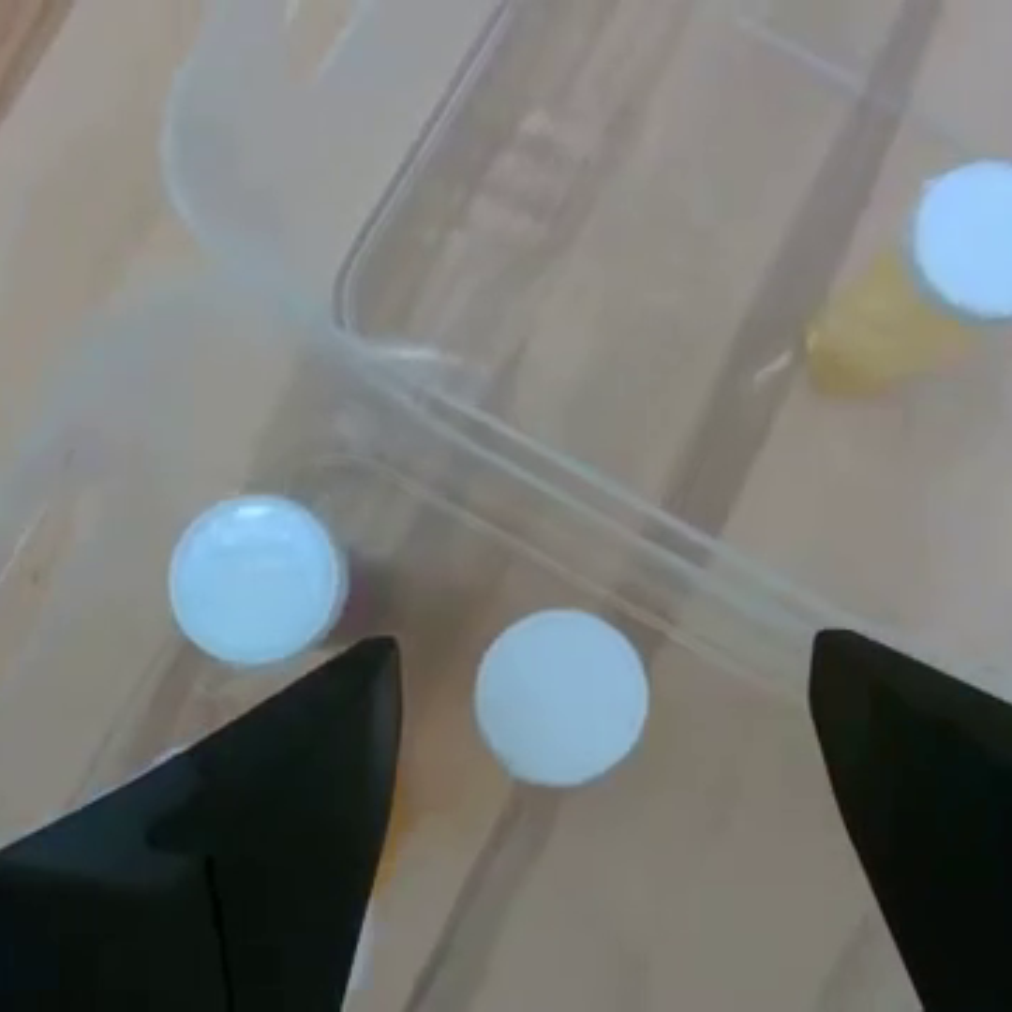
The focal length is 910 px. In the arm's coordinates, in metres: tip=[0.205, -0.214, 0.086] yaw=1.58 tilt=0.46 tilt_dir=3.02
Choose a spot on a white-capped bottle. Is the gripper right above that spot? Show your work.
White-capped bottle: at (560, 698)
Spot straight below the gripper: (571, 662)
Error right in the image ≈ -0.001 m
Error up in the image ≈ -0.005 m
Image right, in the arm's axes = (cos(yaw), sin(yaw)) = (cos(1.58), sin(1.58)) = (-0.009, 1.000)
Image up, in the arm's axes = (-sin(yaw), cos(yaw)) = (-1.000, -0.009)
Move = error right * image right + error up * image up = -0.001 * (-0.009, 1.000) + (-0.005) * (-1.000, -0.009) = (0.005, -0.001) m
Goal = tip + move = (0.205, -0.214) + (0.005, -0.001) = (0.210, -0.215) m
Distance to move = sqrt(0.005^2 + (-0.001)^2) = 0.005 m
Lined up (within 0.02 m)? 0.005 < 0.02, so yes
